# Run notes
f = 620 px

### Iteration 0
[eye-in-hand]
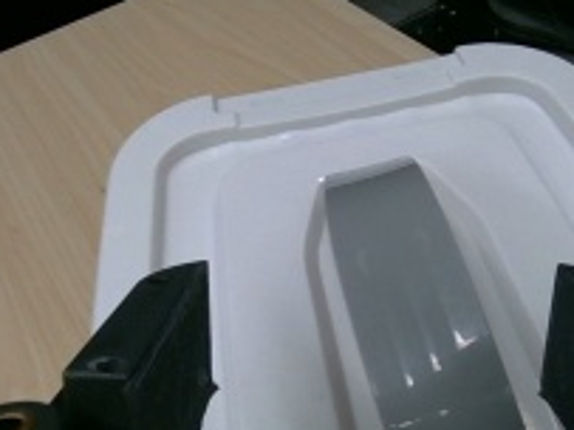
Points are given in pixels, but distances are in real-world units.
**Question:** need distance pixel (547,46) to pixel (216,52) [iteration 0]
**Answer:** roughly 134.1 centimetres

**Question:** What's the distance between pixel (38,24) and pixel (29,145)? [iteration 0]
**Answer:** roughly 47.2 centimetres


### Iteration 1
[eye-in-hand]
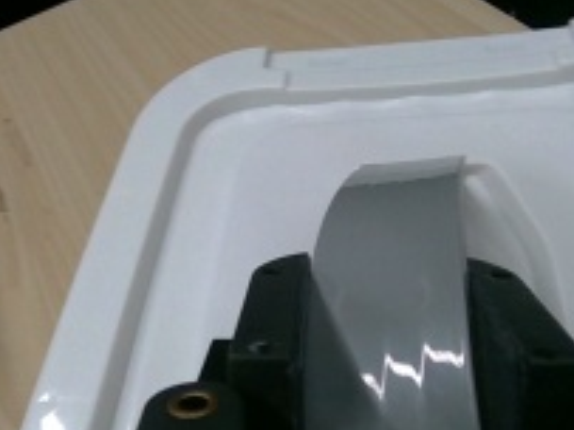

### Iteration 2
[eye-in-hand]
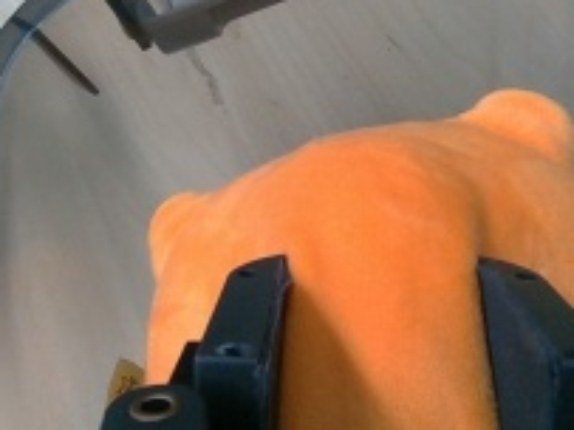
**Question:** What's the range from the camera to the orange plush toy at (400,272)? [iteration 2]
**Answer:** roughly 9.3 centimetres


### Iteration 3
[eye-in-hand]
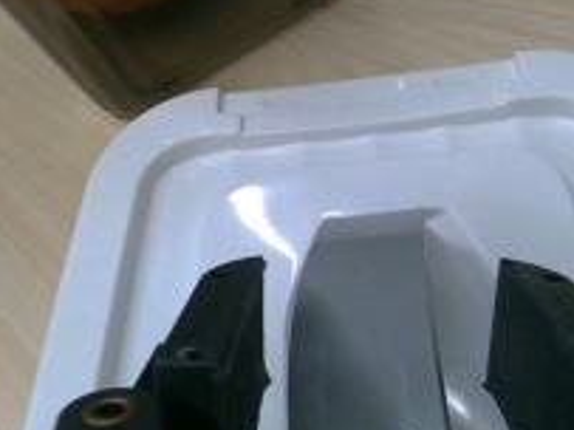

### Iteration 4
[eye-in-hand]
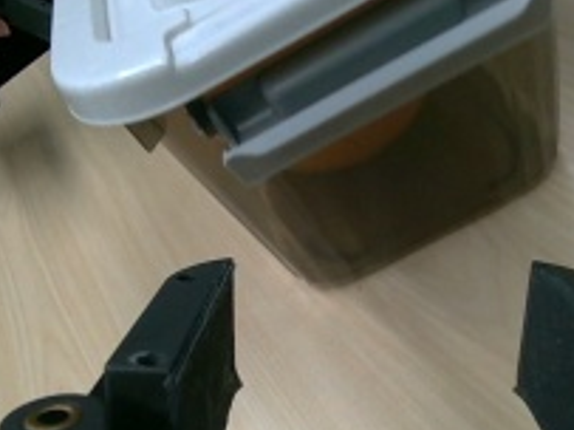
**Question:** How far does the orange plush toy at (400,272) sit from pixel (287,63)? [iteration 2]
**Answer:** roughly 21.5 centimetres

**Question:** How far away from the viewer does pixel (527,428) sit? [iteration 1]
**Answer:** roughly 6.9 centimetres

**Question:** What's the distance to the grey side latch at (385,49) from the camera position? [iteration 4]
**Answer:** roughly 16.5 centimetres

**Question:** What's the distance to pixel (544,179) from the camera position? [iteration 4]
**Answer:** roughly 24.7 centimetres

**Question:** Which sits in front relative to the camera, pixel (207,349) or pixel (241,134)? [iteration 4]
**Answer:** pixel (207,349)

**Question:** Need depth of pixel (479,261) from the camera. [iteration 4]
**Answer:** roughly 23.7 centimetres

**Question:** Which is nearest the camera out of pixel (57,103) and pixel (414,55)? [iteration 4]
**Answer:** pixel (414,55)

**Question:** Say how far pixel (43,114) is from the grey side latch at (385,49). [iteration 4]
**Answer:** roughly 42.0 centimetres

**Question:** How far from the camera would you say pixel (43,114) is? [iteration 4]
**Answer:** roughly 51.8 centimetres

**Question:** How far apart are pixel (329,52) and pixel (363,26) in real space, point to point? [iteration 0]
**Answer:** roughly 4.3 centimetres

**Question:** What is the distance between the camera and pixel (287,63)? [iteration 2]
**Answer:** roughly 29.2 centimetres

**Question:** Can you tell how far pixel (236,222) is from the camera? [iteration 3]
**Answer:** roughly 20.4 centimetres

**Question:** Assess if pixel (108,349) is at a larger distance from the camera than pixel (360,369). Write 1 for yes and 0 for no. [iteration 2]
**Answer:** 1

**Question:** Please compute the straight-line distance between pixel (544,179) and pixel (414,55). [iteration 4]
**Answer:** roughly 11.4 centimetres

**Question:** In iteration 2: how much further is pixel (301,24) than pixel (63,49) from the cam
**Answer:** roughly 14.6 centimetres

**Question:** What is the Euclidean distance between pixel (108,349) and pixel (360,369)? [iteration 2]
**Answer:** roughly 19.3 centimetres

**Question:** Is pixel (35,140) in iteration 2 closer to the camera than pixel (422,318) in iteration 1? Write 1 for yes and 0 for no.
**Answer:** 0

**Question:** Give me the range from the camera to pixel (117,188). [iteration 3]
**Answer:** roughly 21.1 centimetres

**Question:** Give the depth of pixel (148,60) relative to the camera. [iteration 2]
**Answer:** roughly 32.2 centimetres

